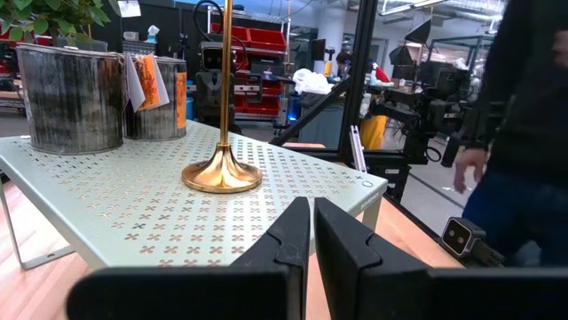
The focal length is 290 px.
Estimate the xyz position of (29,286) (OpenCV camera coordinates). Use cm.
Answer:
(-27.2, 13.1, 30.2)

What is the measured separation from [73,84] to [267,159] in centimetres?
18.8

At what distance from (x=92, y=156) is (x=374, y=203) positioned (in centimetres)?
26.8

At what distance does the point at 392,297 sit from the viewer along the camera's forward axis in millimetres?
45

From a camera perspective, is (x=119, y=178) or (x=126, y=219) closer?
(x=126, y=219)

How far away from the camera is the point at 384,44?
188.59 inches

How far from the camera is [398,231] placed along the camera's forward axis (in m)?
0.50

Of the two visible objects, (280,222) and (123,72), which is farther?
(123,72)

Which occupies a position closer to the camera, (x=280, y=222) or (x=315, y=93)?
(x=280, y=222)

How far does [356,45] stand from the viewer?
0.75 metres

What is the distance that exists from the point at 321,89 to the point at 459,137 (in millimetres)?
2342

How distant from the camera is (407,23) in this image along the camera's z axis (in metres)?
4.90

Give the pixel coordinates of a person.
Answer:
[520, 133]

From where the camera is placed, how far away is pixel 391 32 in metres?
4.96

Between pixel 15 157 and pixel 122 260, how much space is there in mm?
187

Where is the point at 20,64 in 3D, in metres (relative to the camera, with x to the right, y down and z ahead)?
(-0.228, -0.084, 0.244)

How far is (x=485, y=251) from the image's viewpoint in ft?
1.33

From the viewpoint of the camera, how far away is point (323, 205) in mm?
95
